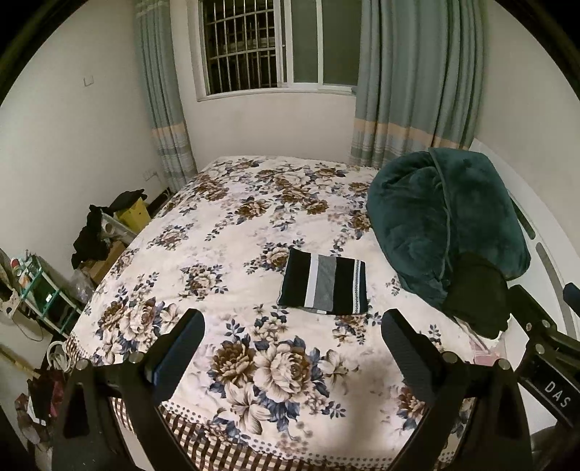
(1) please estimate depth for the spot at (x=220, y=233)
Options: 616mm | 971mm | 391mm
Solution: 971mm
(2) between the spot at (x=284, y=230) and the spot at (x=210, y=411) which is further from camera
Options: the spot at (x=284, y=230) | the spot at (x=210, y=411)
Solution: the spot at (x=284, y=230)
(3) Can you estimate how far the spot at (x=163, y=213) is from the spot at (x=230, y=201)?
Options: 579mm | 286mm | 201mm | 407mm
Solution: 407mm
